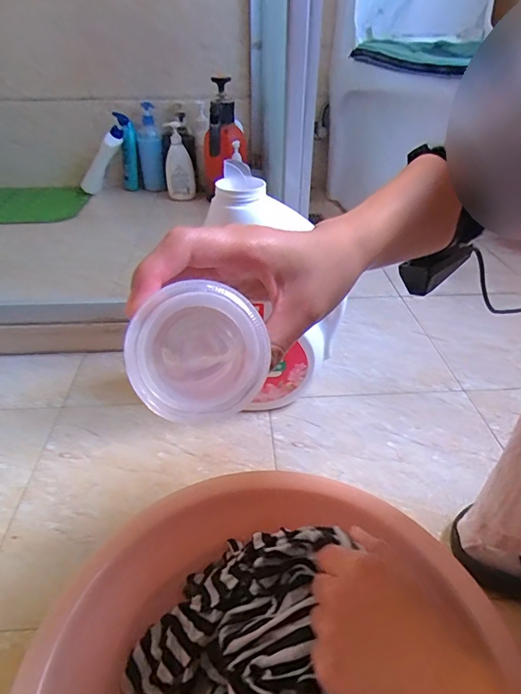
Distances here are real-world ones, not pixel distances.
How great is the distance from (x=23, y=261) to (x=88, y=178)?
56.0 cm

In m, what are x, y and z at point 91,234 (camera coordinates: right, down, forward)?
(-0.456, -0.304, 1.194)

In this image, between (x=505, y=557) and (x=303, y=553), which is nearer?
(x=303, y=553)

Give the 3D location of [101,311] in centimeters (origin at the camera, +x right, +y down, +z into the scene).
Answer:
(-25.7, -5.8, 71.6)

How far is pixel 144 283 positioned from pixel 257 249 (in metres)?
0.06

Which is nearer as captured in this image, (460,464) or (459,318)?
(460,464)

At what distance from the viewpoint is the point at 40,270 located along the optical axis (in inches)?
39.93

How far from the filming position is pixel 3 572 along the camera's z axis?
17.70 inches

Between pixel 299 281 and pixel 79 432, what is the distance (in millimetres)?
490

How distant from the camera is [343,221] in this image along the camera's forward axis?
0.892ft

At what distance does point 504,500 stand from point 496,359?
0.42 m

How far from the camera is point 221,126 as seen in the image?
1255mm

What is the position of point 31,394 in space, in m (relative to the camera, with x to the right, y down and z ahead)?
(-0.348, 0.072, 0.674)

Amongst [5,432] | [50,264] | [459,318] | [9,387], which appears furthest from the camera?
[50,264]

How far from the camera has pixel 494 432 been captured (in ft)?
1.97

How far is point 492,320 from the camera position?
82.7 cm

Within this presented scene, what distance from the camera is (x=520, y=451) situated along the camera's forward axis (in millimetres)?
349

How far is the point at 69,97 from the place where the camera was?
1.43 m

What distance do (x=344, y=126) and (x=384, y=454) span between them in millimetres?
1043

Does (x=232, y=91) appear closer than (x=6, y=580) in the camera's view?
No

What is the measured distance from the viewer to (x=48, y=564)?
456 millimetres

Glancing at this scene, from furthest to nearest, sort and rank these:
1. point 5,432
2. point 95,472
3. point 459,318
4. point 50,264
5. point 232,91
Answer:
point 232,91 > point 50,264 > point 459,318 > point 5,432 > point 95,472

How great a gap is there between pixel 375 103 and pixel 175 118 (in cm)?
62.2
